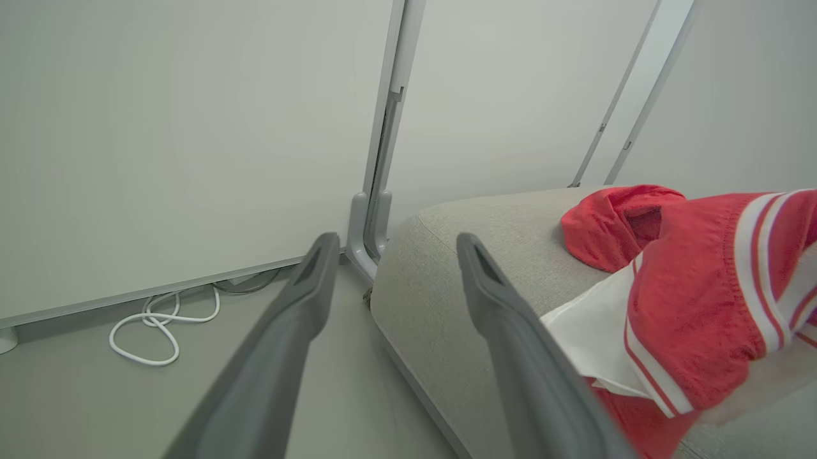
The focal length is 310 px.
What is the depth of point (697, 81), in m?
1.07
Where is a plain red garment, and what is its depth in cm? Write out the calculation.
Pixel: (611, 225)
Edge pixels: (576, 257), (656, 185)
Size in the image = √((656 − 576)² + (257 − 185)²) = 108 px
Actual size ≈ 13.2 cm
Depth = focal length × actual size ÷ size in the image = 310 × 13.2 ÷ 108 = 37.9 cm
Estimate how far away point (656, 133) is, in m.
1.22
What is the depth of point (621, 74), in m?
1.22
